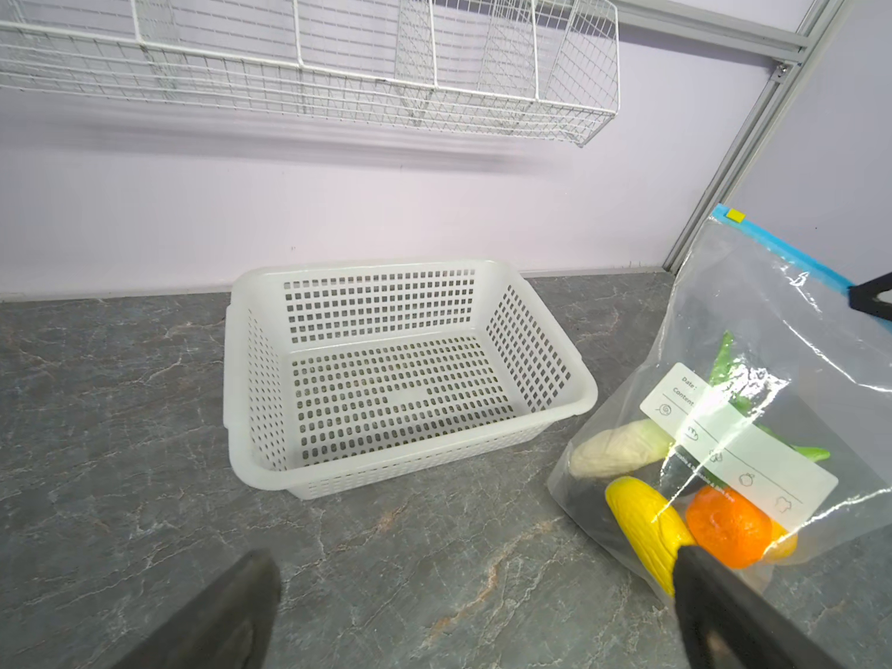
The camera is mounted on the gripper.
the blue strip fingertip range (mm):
399
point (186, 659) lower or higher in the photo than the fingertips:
lower
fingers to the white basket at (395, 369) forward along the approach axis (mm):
393
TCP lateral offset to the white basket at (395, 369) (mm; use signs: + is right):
-87
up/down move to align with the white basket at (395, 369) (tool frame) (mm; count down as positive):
168
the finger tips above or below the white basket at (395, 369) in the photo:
below
